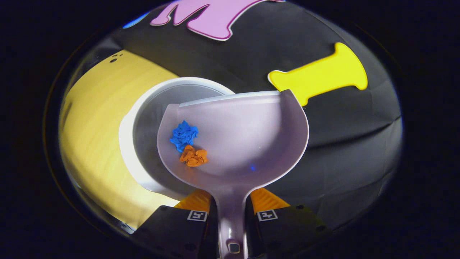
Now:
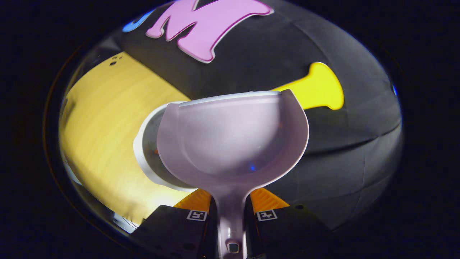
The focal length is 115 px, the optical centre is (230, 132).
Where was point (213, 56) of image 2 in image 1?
[230, 33]
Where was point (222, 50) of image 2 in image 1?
[239, 30]
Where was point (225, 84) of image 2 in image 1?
[246, 63]
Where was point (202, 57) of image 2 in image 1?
[216, 35]
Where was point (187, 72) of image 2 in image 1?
[198, 56]
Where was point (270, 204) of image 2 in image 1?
on the gripper
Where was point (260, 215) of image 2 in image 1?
on the gripper
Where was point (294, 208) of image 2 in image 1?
on the gripper
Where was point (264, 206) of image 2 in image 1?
on the gripper
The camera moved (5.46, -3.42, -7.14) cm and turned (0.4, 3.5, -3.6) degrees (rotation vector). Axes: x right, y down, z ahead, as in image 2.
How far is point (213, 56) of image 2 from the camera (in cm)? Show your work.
Match in image 1: (230, 33)
Lens distortion: too large to triangulate
Estimated depth ≈ 25.9 cm
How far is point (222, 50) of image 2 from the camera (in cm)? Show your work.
Match in image 1: (239, 30)
Lens distortion: too large to triangulate
Estimated depth ≈ 23.3 cm
